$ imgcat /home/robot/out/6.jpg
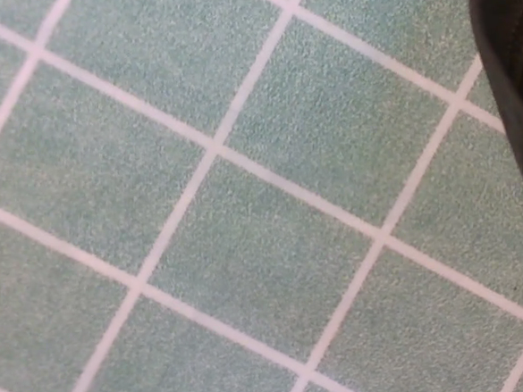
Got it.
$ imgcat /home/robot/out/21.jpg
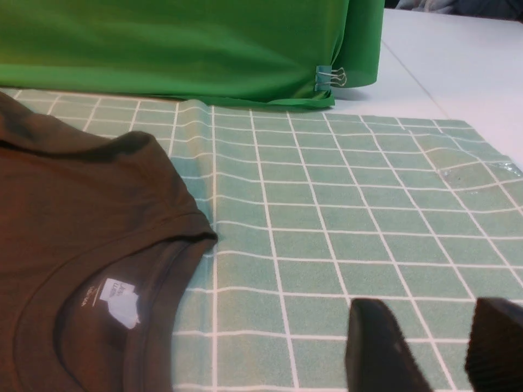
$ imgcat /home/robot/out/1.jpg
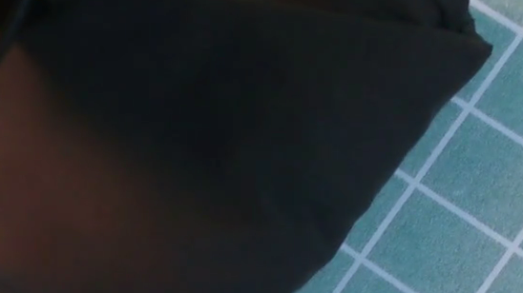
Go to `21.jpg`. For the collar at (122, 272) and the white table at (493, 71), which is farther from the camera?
the white table
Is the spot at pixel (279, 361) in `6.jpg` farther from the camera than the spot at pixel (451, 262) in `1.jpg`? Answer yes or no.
no
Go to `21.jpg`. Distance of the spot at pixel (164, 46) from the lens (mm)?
626 millimetres
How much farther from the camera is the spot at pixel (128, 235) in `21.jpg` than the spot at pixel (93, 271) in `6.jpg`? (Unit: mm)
185 millimetres
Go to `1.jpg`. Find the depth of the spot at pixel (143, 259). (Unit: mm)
340 millimetres
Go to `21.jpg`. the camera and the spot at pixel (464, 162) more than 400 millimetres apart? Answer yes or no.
yes
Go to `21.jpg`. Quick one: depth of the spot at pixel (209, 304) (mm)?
343 millimetres
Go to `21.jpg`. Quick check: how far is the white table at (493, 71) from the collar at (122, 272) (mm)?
771 millimetres
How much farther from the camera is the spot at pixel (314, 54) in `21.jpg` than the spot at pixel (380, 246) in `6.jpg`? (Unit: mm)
444 millimetres
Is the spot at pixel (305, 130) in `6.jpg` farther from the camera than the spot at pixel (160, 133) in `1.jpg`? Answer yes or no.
no
